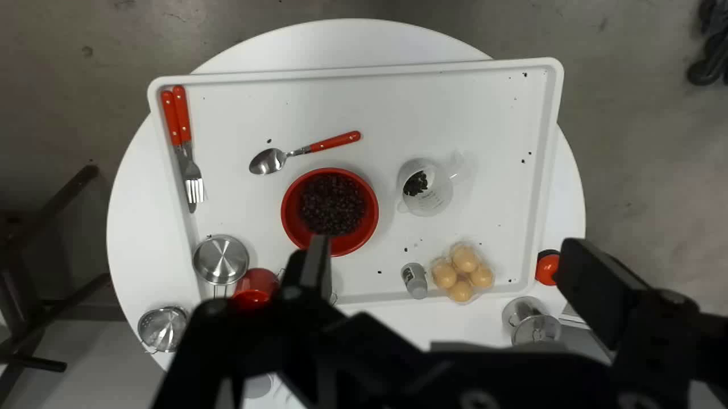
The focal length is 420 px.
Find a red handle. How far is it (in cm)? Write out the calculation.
Position in the image: (350, 137)
Edges: (311, 150), (360, 134)
Size in the image = √((360 − 311)² + (150 − 134)²) = 52 px
True size ≈ 8.8 cm
Distance = focal length × true size ÷ size in the image = 420 × 8.8 ÷ 52 = 71.1 cm
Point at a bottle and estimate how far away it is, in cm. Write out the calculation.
Position in the image: (413, 270)
Edges: (411, 263), (417, 299)
Size in the image = √((417 − 411)² + (299 − 263)²) = 36 px
True size ≈ 6.9 cm
Distance = focal length × true size ÷ size in the image = 420 × 6.9 ÷ 36 = 80.5 cm
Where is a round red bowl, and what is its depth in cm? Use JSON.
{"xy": [344, 243], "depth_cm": 76.0}
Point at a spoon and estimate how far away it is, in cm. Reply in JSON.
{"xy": [269, 161], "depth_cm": 71.5}
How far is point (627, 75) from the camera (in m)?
1.481
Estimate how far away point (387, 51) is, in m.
0.661
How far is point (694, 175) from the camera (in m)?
1.660
